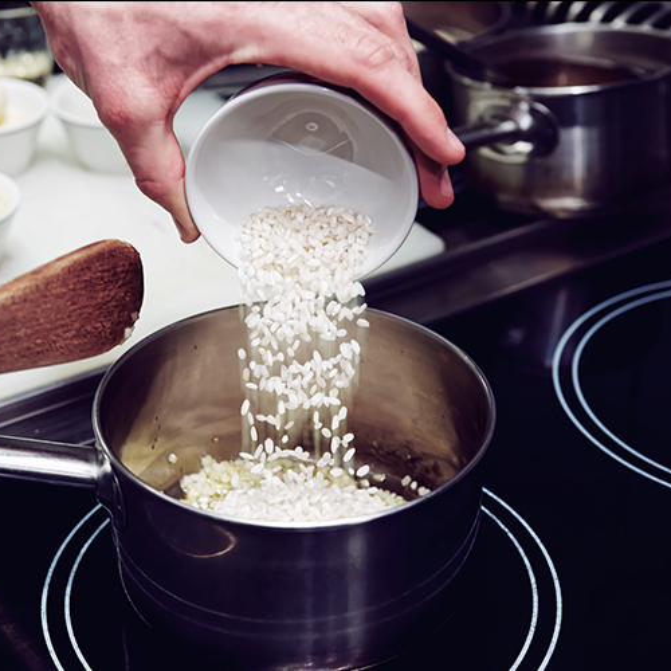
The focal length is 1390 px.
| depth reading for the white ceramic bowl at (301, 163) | 0.706 m |
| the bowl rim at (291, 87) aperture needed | 0.093 m |
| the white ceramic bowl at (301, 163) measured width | 0.098 m |
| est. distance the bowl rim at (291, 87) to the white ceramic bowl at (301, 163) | 0.081 m |
